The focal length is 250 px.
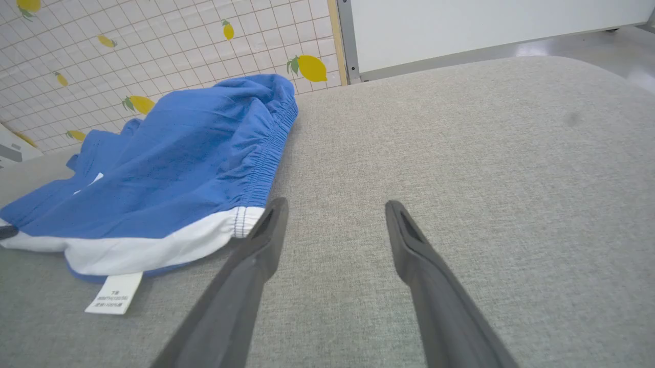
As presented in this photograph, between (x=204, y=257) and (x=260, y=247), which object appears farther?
(x=204, y=257)

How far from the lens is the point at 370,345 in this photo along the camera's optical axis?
0.13m

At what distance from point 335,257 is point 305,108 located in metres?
0.21

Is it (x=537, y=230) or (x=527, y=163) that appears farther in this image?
(x=527, y=163)

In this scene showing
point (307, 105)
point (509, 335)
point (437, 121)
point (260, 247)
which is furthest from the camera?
point (307, 105)

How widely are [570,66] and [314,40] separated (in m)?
0.61

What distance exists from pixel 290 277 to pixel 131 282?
0.10m

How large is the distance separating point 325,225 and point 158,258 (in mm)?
111

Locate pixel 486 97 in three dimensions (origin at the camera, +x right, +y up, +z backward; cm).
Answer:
(16.1, 8.7, -25.5)

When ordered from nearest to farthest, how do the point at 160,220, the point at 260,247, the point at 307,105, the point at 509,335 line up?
the point at 260,247 → the point at 509,335 → the point at 160,220 → the point at 307,105

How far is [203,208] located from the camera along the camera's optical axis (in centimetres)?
17.6

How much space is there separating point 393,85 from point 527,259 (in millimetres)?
245

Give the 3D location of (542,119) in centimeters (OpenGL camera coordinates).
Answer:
(18.7, 5.5, -21.7)

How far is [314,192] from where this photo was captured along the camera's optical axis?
201mm

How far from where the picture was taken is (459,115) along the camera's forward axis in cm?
24.0

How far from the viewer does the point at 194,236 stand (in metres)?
0.16

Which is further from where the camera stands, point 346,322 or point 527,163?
point 527,163

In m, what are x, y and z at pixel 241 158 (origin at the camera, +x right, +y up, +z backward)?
(-0.067, 0.019, -0.198)

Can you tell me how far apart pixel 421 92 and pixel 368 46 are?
2.434 feet

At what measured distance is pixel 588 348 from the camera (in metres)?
0.11

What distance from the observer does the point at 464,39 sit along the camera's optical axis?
910mm

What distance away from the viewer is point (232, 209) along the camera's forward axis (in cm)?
16.7

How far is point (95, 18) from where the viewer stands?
65.5cm
